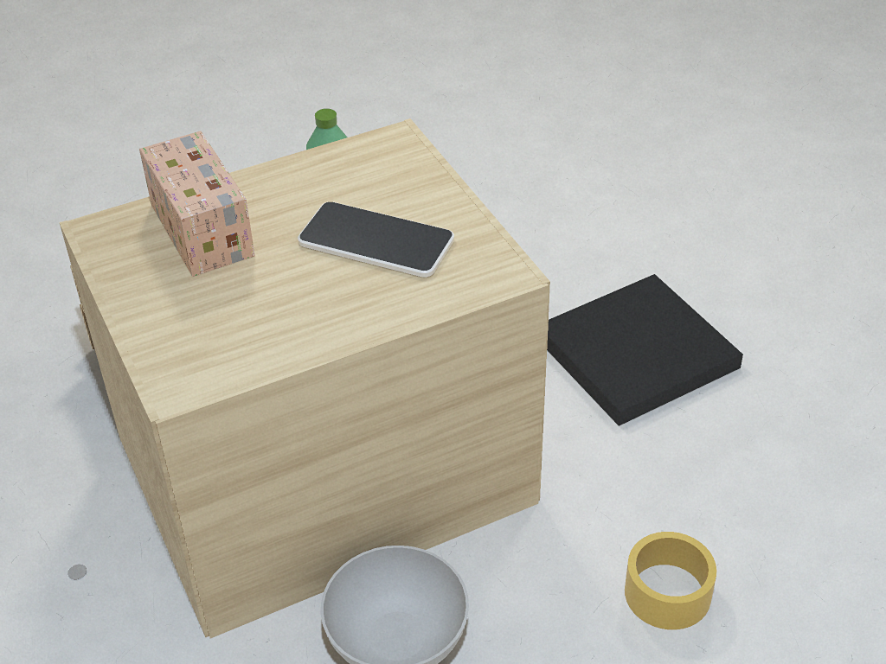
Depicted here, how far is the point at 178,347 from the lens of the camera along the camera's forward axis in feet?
4.05

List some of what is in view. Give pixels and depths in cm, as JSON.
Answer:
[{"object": "coin", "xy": [77, 572], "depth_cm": 145.9}]

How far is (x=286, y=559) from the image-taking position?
1.37 meters

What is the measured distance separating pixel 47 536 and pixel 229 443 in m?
0.40

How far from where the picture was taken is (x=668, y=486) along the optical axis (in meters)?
1.53

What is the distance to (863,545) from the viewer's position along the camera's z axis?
146.5cm

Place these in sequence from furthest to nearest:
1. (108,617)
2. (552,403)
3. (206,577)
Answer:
(552,403), (108,617), (206,577)

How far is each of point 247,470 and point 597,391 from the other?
1.723ft

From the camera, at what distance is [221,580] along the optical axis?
1343 millimetres

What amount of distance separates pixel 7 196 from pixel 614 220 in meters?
0.90

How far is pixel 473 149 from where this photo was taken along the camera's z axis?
203.0 centimetres

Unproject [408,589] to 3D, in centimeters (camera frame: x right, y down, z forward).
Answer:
(-3.7, 27.7, 141.7)

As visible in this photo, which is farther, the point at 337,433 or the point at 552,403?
the point at 552,403

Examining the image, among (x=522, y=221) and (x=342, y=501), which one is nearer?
(x=342, y=501)

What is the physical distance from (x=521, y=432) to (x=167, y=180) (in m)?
0.46

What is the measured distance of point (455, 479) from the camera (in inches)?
55.79

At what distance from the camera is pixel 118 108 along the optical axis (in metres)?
2.13

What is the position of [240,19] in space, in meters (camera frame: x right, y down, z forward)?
(-0.357, -0.553, 2.330)
